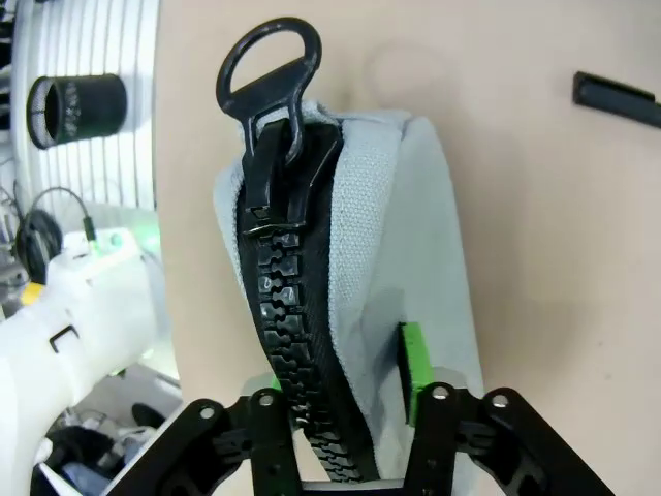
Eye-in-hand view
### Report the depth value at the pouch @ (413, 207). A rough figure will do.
I'd estimate 13cm.

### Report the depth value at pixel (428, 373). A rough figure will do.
I'd estimate 11cm.

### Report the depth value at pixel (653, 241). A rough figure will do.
I'd estimate 14cm.

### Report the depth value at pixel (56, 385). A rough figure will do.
I'd estimate 28cm.

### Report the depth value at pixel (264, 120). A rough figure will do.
I'd estimate 11cm.

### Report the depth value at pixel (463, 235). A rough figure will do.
I'd estimate 17cm.

